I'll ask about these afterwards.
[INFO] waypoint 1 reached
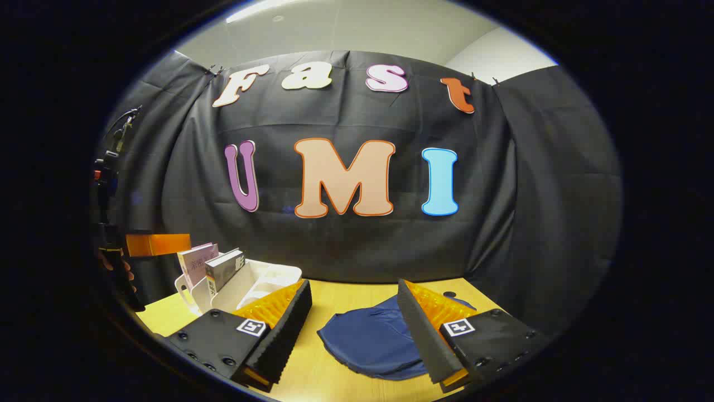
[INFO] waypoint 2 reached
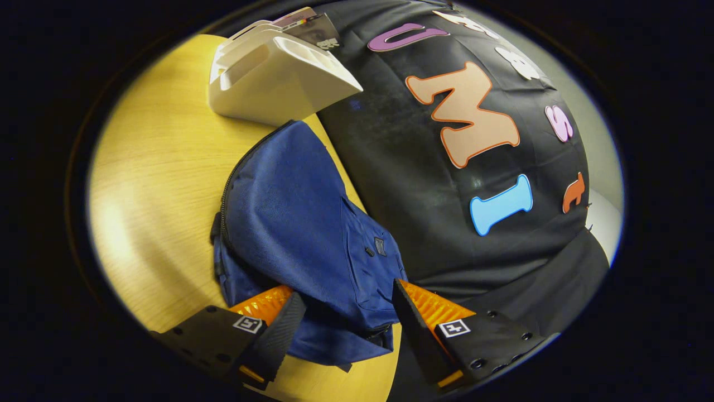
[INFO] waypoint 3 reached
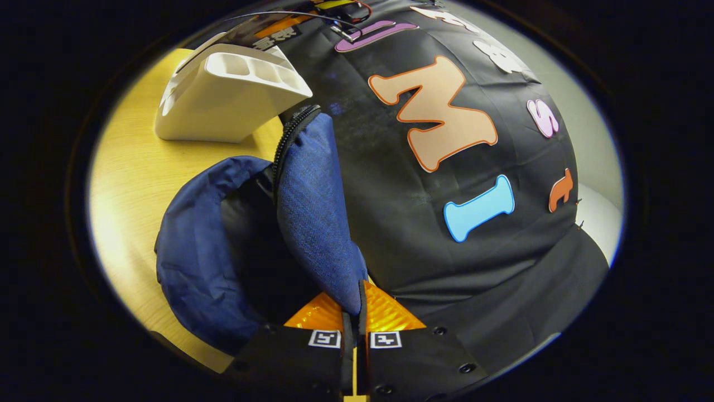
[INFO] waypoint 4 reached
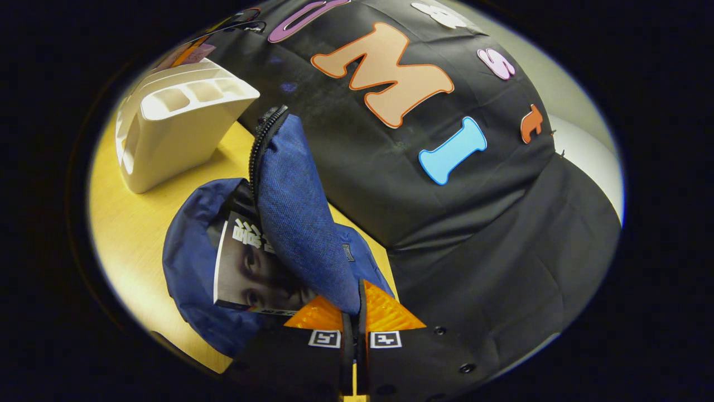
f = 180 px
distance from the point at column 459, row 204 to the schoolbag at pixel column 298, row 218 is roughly 77 cm
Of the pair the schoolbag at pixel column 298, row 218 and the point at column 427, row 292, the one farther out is the point at column 427, row 292.
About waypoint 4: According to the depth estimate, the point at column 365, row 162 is 55 cm from the camera.
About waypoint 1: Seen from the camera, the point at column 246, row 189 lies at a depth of 60 cm.
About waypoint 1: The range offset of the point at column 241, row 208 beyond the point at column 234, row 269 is 27 cm.
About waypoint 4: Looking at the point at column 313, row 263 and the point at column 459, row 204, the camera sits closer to the point at column 313, row 263.
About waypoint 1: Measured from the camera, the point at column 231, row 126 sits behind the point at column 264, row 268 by 15 cm.
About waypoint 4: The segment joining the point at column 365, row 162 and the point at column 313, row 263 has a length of 51 cm.
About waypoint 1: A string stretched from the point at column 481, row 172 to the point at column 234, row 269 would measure 103 cm.
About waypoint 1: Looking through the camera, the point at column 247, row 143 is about 56 cm away.
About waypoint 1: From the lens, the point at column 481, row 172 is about 69 cm away.
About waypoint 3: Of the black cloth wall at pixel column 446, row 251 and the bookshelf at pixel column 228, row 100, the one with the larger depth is the black cloth wall.
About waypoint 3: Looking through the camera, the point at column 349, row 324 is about 7 cm away.
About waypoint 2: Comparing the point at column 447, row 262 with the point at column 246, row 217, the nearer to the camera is the point at column 246, row 217.
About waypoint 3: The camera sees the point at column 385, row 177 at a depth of 53 cm.
